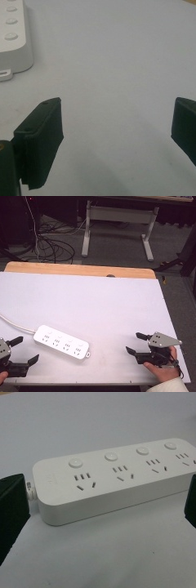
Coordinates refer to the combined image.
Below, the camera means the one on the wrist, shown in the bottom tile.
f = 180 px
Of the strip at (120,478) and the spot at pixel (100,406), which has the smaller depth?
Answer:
The strip at (120,478).
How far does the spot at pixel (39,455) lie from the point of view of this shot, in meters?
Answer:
0.251 m.
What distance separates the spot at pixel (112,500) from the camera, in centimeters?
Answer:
17.5 cm.
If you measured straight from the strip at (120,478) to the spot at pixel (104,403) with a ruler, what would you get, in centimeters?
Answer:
29.9 cm.
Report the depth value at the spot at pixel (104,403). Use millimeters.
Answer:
413 mm.
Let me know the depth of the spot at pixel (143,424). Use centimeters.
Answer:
34.4 cm.
